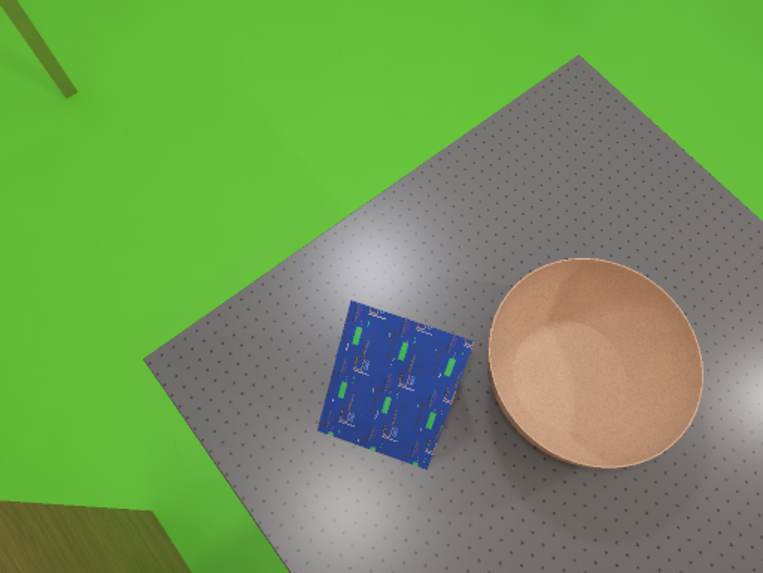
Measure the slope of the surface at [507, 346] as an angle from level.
48 deg.
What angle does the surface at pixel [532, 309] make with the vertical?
39 deg.
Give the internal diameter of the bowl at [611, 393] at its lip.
9.8 inches.
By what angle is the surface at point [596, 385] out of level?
0 deg.
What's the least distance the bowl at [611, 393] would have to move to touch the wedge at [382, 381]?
0.9 inches.
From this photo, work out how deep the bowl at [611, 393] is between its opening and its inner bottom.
4.0 inches.
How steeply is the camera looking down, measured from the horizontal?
69 deg.
